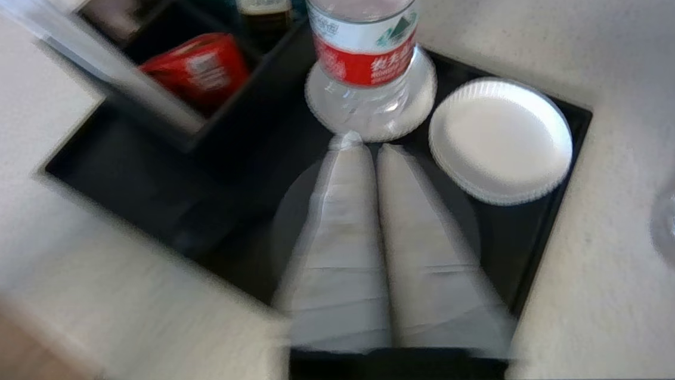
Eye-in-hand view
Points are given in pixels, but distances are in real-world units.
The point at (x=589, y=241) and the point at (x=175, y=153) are 29.0 cm apart.
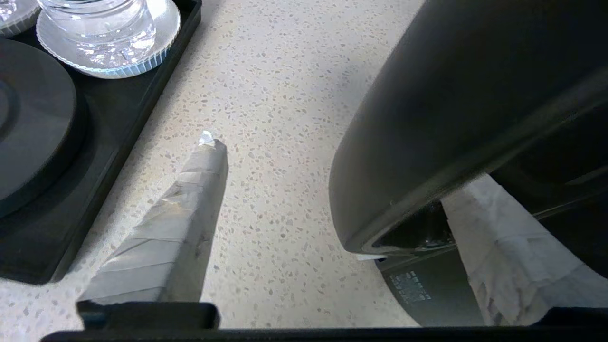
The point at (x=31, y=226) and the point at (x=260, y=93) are 17.4 cm apart.
